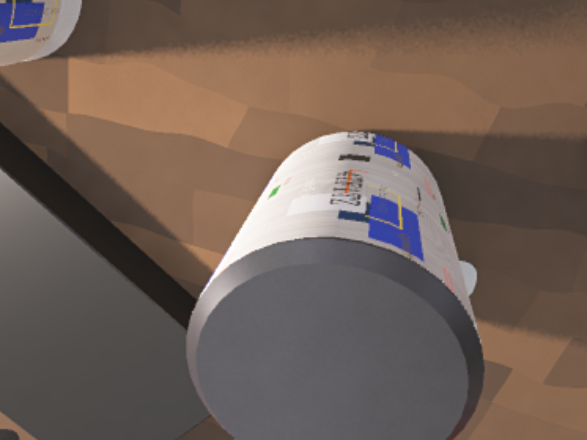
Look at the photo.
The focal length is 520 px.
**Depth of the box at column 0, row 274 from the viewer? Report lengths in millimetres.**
The camera is 236 mm from the box at column 0, row 274.

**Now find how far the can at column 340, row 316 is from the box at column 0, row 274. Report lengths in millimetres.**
The distance is about 190 mm.

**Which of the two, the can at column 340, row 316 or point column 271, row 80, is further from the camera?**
Point column 271, row 80 lies farther out.

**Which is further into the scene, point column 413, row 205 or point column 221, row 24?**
That would be point column 221, row 24.

